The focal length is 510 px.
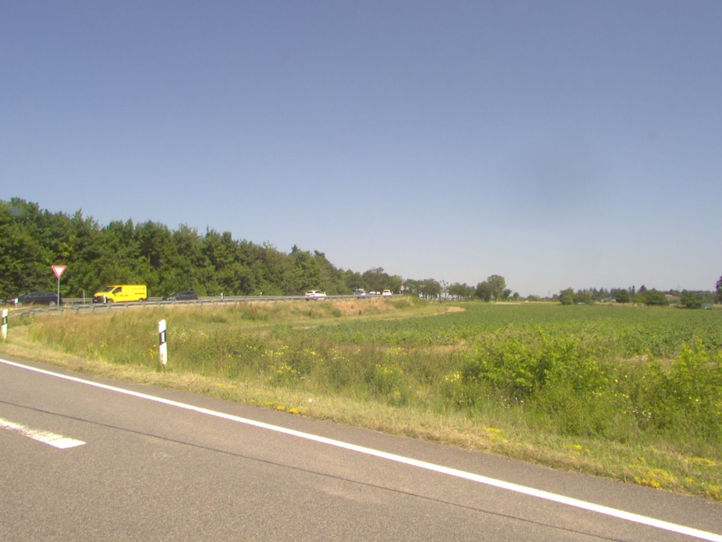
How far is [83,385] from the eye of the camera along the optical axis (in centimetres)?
811

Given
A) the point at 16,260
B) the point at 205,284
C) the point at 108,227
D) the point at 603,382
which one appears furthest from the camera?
the point at 205,284

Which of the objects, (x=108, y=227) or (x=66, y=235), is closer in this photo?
(x=66, y=235)

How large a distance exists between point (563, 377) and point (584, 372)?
77 cm

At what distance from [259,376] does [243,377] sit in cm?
38

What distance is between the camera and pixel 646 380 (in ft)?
27.5

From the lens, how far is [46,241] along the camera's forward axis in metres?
52.4

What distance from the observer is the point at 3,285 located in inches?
1833

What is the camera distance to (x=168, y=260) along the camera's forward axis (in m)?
65.6

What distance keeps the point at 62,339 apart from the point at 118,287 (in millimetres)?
35850

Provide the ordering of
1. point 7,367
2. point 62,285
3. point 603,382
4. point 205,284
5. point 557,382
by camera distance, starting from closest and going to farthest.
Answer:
1. point 557,382
2. point 603,382
3. point 7,367
4. point 62,285
5. point 205,284

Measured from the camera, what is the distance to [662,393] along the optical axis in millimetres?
7845

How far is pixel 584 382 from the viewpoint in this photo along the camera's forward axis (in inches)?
309

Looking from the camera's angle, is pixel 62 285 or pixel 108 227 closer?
pixel 62 285

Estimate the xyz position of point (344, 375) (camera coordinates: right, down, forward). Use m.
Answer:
(-0.31, 1.91, 9.53)

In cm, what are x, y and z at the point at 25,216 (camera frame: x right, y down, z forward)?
(-3476, -544, 5070)

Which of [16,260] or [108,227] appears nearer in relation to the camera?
[16,260]

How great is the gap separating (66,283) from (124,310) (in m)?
22.9

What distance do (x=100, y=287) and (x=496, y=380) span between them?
5441cm

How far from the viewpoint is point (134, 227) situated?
6358 centimetres

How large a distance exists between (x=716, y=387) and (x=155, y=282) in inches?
2378

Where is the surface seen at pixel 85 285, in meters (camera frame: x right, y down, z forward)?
(-29.33, 1.49, 52.34)

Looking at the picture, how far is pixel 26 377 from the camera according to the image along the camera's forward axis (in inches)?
344
